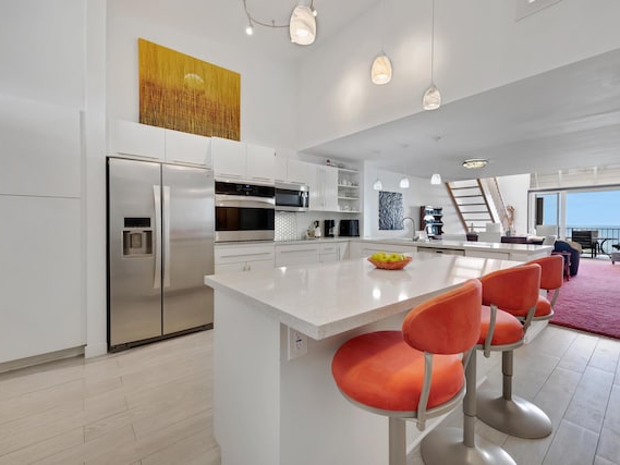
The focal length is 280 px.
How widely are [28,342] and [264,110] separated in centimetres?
384

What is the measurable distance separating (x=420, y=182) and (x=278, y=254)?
4.72 m

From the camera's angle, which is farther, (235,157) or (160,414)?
(235,157)

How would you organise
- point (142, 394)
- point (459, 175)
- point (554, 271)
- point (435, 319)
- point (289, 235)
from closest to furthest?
point (435, 319), point (554, 271), point (142, 394), point (289, 235), point (459, 175)

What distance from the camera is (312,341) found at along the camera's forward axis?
1.08m

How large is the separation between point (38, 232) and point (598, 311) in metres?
6.43

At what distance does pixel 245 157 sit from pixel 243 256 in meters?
1.27

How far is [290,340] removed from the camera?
1.00m

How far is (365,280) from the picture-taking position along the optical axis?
57.3 inches

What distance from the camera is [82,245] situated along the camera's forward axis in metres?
2.65

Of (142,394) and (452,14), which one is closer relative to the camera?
(142,394)

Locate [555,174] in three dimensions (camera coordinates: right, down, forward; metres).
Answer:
(9.42, -2.21, 10.03)

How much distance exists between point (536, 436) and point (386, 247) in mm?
2891

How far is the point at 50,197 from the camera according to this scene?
2.50 m

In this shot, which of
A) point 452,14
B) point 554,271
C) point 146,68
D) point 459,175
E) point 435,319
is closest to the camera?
point 435,319

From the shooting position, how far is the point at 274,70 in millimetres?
4517

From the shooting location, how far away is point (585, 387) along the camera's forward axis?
6.48ft

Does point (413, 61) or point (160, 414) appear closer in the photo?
point (160, 414)

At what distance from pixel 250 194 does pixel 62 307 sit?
2.12 m

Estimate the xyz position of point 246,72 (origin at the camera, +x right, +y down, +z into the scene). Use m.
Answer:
(-0.94, -2.43, 4.25)

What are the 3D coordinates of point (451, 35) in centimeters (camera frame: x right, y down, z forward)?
(136, -189, 257)

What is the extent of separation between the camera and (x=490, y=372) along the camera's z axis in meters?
2.22

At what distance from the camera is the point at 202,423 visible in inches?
68.5
